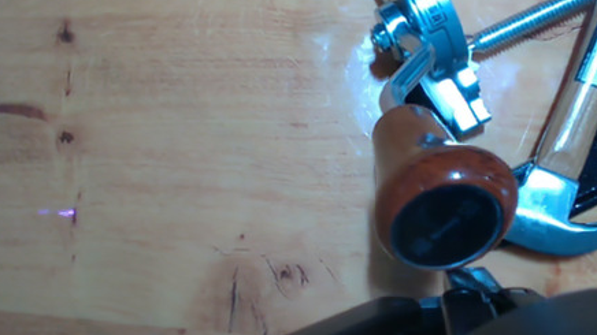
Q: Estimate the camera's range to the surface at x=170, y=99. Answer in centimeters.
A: 44.9 centimeters
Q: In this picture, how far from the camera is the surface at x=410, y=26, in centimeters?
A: 36.3 centimeters
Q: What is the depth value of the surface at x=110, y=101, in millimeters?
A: 454 millimeters
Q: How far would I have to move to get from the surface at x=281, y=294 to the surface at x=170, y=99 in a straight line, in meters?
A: 0.158 meters
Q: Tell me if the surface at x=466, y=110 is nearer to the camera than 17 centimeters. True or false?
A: False
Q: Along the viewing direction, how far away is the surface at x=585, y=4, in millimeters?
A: 394 millimeters
